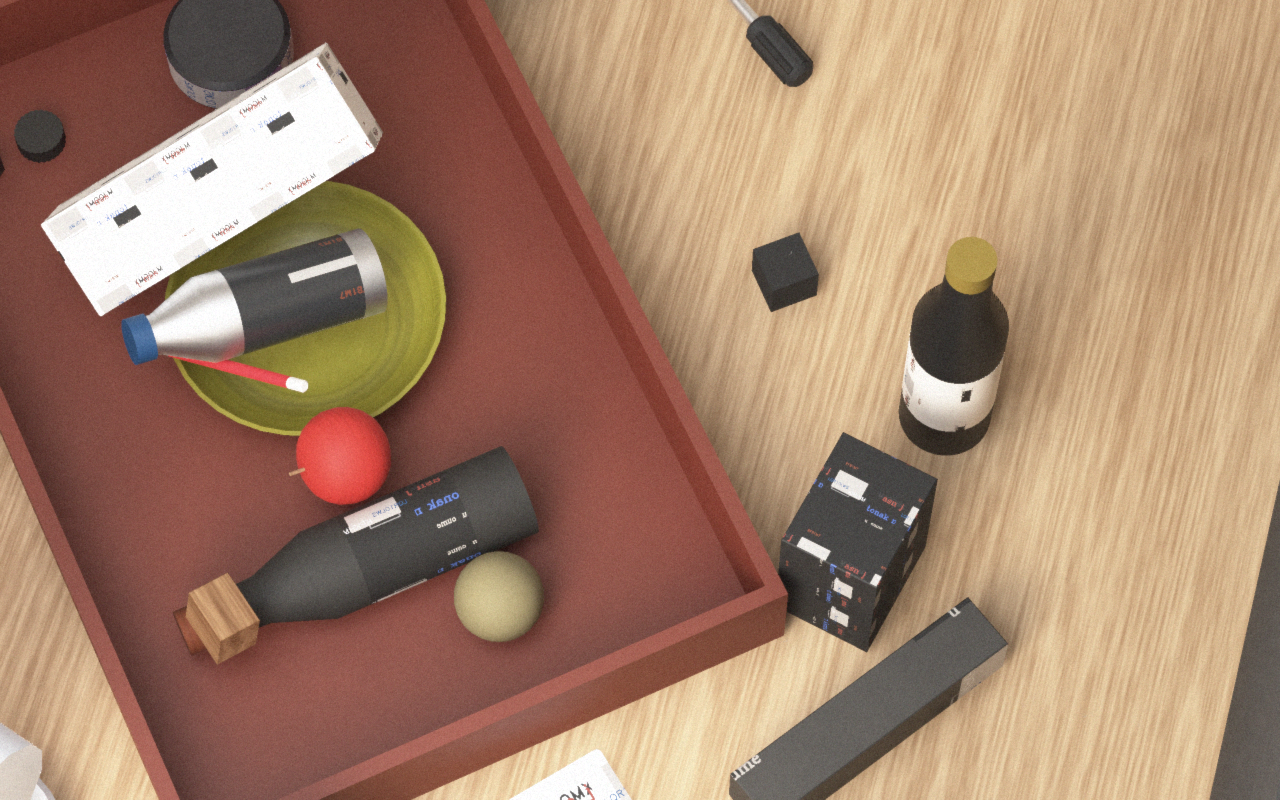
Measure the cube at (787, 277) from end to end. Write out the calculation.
True size ≈ 4.2 cm
Edge pixels: (774, 242), (796, 302)
Size in pixels = sqrt((796 - 774)^2 + (302 - 242)^2) = 64 px
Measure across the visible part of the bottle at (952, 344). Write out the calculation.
True size ≈ 5.9 cm
Edge pixels: (909, 338), (1003, 353)
Size in pixels = sqrt((1003 - 909)^2 + (353 - 338)^2) = 95 px
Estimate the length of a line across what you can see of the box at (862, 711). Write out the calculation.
True size ≈ 4.9 cm
Edge pixels: (845, 688), (891, 749)
Size in pixels = sqrt((891 - 845)^2 + (749 - 688)^2) = 76 px
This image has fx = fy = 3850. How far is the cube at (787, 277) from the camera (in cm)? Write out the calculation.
Distance = focal length * true size / size in pixels = 3850 * 4.2 / 64 = 252.7 cm
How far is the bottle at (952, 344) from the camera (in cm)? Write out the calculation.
Distance = focal length * true size / size in pixels = 3850 * 5.9 / 95 = 239.1 cm
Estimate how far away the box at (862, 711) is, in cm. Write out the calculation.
Distance = focal length * true size / size in pixels = 3850 * 4.9 / 76 = 248.2 cm
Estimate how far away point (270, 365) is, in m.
2.505
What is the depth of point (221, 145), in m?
2.419
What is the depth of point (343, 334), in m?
2.514
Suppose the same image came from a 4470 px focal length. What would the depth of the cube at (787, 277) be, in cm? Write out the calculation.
Distance = focal length * true size / size in pixels = 4470 * 4.2 / 64 = 293.3 cm
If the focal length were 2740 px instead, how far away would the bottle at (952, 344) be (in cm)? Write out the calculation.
Distance = focal length * true size / size in pixels = 2740 * 5.9 / 95 = 170.2 cm
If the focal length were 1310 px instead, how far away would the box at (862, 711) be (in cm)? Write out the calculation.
Distance = focal length * true size / size in pixels = 1310 * 4.9 / 76 = 84.5 cm
